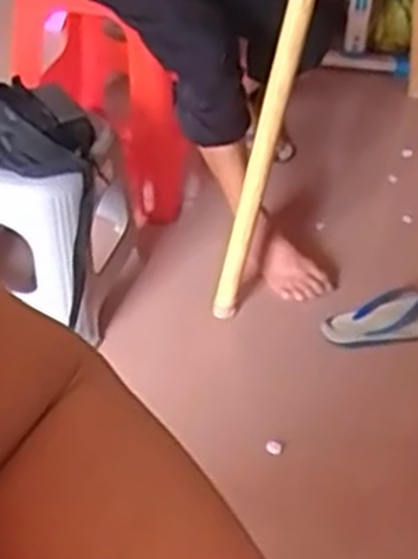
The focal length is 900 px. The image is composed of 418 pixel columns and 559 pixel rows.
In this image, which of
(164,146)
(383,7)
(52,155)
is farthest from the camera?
(383,7)

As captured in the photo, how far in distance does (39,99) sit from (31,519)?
120.4cm

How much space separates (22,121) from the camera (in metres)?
1.345

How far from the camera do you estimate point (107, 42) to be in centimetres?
192.3

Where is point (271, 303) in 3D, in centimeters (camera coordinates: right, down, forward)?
(11.6, 4.4, 167.3)

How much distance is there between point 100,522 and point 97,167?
1.136 meters

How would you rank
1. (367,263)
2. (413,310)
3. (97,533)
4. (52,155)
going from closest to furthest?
(97,533)
(52,155)
(413,310)
(367,263)

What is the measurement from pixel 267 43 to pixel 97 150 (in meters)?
0.461

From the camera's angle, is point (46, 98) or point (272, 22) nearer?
point (46, 98)

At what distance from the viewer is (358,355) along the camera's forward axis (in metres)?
1.548

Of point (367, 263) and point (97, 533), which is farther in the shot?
point (367, 263)

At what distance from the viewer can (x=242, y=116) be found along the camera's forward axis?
1517 millimetres

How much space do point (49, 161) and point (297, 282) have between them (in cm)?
53.6

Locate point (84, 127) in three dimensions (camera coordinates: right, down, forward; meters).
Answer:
(-0.194, -0.236, 1.393)

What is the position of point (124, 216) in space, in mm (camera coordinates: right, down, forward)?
(-157, -117, 1675)

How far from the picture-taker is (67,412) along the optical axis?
0.315m

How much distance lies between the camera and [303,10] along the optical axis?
1.382 m

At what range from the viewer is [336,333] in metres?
1.578

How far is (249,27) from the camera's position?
1.703 meters

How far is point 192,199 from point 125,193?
0.335 meters

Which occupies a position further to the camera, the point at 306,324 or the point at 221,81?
the point at 306,324

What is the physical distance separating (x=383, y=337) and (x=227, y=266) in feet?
1.007

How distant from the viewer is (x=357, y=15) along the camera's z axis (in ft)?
7.537
